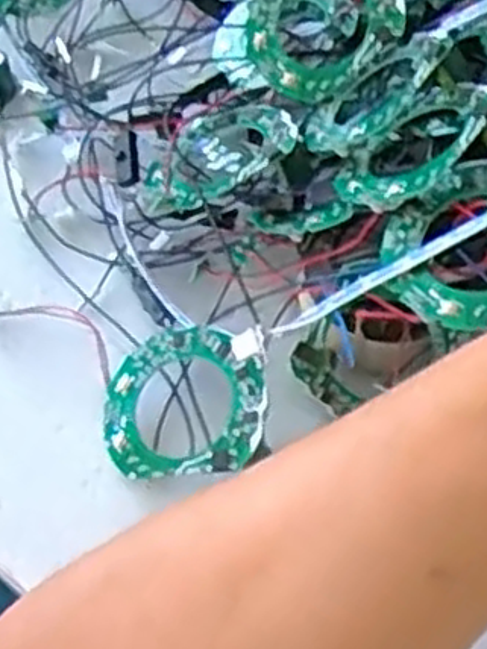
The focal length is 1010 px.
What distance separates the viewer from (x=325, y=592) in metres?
0.270

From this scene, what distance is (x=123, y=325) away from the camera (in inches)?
16.68

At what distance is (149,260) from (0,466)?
10.9 cm

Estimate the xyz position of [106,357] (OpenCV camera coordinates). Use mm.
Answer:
(-56, 13, 412)

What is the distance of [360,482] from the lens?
0.874ft

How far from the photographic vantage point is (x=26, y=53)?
19.66 inches

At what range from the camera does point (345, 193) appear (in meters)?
0.383

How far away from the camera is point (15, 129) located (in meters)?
0.469

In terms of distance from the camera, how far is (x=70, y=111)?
467 mm

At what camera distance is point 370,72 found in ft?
1.367

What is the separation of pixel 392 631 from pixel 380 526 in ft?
0.098

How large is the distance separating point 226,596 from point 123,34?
333mm

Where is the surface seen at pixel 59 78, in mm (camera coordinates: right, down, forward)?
(-91, -122, 489)

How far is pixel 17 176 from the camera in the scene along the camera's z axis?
1.518 feet

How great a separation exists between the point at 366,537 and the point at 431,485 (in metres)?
0.022

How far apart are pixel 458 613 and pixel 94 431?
6.64 inches

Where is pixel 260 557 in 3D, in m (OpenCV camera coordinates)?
(0.004, 0.062, 0.275)

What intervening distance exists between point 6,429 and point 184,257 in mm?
105
